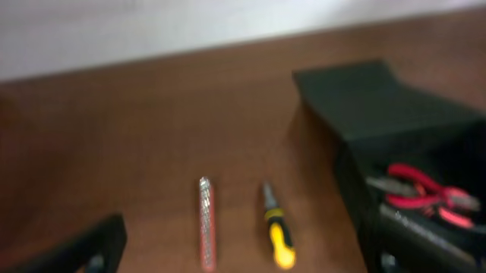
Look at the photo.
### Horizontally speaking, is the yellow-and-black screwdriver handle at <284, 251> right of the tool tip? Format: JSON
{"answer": true}

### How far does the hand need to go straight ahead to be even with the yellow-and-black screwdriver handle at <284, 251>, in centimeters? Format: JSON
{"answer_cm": 13.3}

